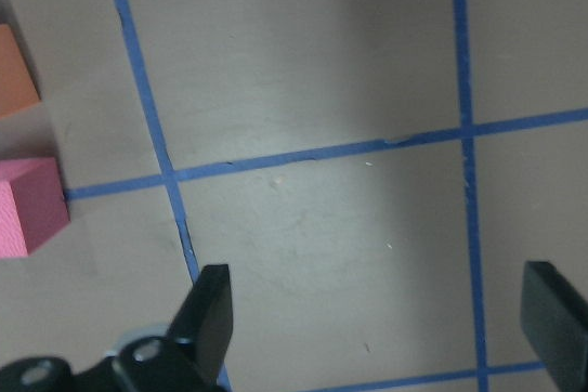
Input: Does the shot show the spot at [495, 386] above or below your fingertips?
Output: below
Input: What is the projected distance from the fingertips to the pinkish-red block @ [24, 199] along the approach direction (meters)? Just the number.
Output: 0.194
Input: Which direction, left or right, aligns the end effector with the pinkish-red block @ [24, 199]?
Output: left
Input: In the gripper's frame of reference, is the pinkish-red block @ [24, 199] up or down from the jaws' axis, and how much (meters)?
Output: down 0.039
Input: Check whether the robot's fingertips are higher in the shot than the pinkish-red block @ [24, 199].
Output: no
